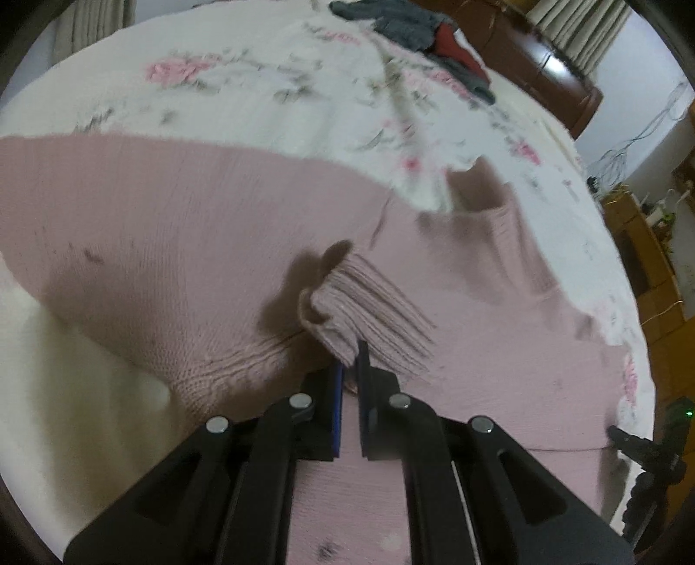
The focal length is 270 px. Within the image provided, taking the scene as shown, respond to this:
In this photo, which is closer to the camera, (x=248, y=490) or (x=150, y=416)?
(x=248, y=490)

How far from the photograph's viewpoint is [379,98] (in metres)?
0.30

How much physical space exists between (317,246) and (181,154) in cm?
11.3

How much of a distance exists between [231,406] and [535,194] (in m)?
0.52

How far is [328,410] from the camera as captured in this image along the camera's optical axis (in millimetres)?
75

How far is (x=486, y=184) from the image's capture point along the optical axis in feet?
0.76

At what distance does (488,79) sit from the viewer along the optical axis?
59.2 cm

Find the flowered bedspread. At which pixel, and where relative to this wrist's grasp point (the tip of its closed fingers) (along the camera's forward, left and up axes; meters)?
(260, 87), offset (0.085, 0.094, 0.247)

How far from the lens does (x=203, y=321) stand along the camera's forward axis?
111 mm

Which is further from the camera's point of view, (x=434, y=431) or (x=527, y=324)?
(x=527, y=324)

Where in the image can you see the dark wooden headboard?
[542, 73]

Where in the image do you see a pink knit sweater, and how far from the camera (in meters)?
(173, 217), 0.118 meters

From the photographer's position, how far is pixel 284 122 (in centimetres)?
19.9

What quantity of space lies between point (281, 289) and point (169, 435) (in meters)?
0.09

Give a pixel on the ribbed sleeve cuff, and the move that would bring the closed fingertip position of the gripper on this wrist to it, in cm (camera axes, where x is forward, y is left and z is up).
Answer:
[369, 304], offset (-0.2, -1.0, 2.6)

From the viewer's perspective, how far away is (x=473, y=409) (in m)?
0.14

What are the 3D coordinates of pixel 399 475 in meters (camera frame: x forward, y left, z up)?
(0.103, -0.024, -0.091)

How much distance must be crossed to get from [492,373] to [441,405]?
0.06 metres

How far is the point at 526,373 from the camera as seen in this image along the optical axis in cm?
17.6

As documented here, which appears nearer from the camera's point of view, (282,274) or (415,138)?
(282,274)

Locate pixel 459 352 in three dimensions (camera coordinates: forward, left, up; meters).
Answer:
(0.158, -0.072, -0.043)
